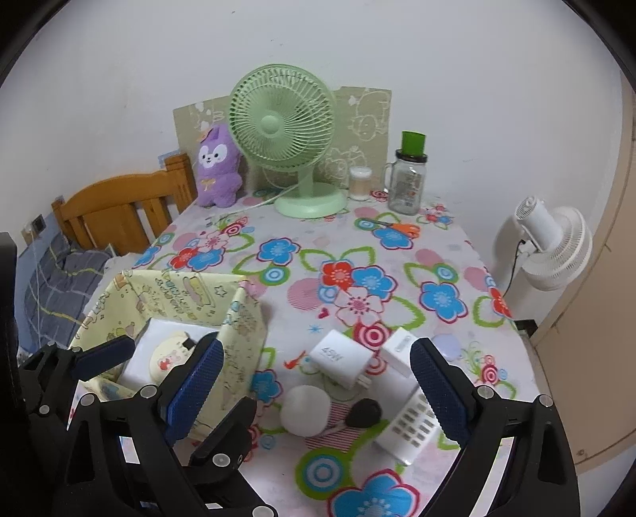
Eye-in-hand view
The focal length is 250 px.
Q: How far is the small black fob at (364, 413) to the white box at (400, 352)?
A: 76 mm
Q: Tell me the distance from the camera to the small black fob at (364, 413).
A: 215 mm
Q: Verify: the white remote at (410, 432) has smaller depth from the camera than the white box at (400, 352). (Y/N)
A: Y
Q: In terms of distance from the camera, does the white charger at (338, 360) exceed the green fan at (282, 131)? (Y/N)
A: N
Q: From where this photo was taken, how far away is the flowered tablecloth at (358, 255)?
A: 416 mm
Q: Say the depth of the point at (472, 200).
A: 613 mm
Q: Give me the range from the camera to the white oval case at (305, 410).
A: 209 mm
